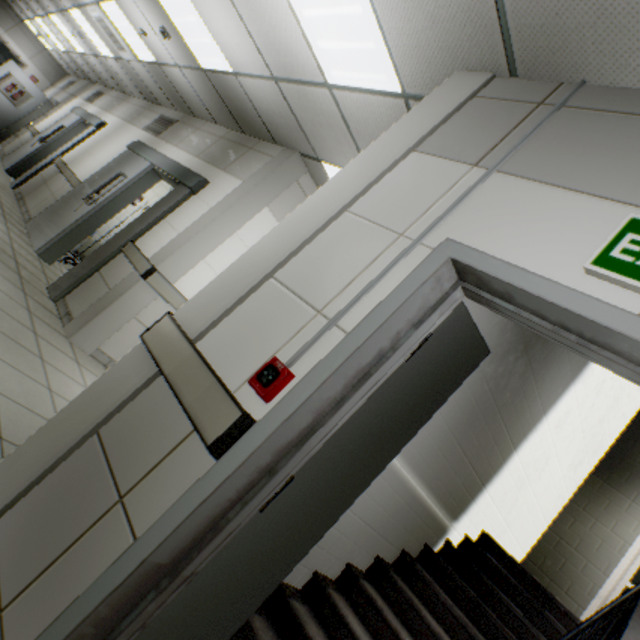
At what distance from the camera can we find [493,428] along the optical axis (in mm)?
4455

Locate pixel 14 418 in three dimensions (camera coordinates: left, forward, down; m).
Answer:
(1.85, 3.17, 0.59)

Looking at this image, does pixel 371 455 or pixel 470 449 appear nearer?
pixel 371 455

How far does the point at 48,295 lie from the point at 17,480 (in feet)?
14.9

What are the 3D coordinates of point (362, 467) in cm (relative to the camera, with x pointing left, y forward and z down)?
(-19, 204, 61)

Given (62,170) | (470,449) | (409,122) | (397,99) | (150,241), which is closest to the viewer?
(409,122)

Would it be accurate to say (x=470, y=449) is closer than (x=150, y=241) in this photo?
Yes

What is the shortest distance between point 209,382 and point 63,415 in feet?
2.71

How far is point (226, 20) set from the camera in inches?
184

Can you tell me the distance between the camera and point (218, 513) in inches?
68.0

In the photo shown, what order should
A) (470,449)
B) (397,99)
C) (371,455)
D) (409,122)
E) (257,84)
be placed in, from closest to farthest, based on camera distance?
1. (371,455)
2. (409,122)
3. (397,99)
4. (470,449)
5. (257,84)

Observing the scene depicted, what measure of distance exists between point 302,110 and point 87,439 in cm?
382

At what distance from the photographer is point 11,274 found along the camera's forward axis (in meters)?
5.56

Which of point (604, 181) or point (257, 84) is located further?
point (257, 84)

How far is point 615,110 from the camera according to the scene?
1.93 meters

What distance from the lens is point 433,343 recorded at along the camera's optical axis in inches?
79.0

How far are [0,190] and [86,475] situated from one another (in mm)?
9202

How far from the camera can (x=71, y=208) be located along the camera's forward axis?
7952 millimetres

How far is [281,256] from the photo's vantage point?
234cm

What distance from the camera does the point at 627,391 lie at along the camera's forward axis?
6.26 m

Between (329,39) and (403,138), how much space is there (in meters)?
1.57

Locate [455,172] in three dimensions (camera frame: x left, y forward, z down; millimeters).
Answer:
(-645, 2176, -700)

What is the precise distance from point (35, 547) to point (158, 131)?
328 inches
